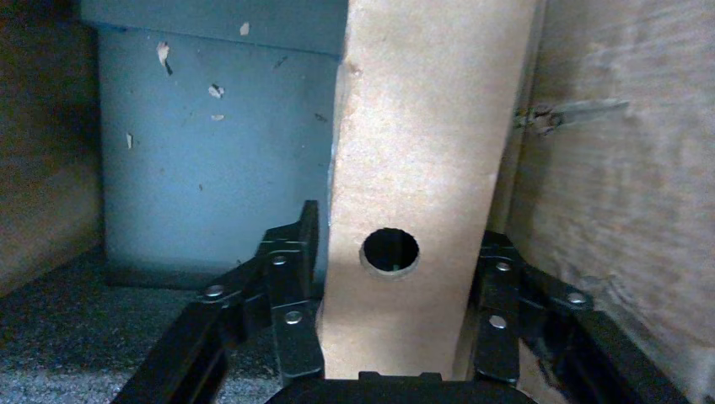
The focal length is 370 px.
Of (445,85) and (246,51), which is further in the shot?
(246,51)

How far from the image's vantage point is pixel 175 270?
0.30m

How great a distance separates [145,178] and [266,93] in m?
0.12

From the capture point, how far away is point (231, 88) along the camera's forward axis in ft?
0.88

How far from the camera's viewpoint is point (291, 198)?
0.29 m

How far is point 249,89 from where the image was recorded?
27.0cm

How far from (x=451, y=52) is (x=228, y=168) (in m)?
0.22

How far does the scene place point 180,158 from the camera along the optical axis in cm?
28.1

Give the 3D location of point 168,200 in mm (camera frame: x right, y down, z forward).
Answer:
(-151, -4, 289)

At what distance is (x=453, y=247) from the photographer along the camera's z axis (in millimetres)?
124

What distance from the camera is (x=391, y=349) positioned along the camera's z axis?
0.441ft

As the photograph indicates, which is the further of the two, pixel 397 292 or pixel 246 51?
pixel 246 51

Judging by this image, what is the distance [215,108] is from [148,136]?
0.06 metres

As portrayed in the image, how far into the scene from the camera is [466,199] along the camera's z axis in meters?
0.12

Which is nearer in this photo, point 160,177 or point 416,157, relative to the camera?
point 416,157

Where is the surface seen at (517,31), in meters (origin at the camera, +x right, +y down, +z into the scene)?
(0.047, -0.052, 0.108)

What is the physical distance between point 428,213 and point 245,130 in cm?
19.9

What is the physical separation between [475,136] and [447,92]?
1.6 centimetres

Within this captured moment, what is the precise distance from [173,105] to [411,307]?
0.780 feet

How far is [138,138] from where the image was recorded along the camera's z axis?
27.6 centimetres

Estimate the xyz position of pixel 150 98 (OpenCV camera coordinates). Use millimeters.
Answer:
(-154, -79, 269)
